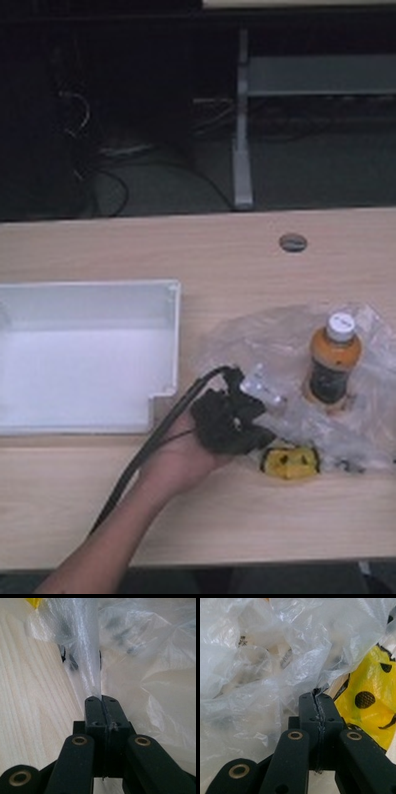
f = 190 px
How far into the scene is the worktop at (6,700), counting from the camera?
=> Looks like 5.2 inches.
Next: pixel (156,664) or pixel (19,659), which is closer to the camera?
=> Pixel (156,664) is nearer.
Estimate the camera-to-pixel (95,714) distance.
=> Around 3.3 inches.
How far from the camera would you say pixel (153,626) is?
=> Around 5.0 inches.
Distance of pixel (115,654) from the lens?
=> It's roughly 5.0 inches from the lens.
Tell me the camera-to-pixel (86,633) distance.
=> Its depth is about 4.6 inches.
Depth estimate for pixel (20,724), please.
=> About 4.8 inches from the camera.
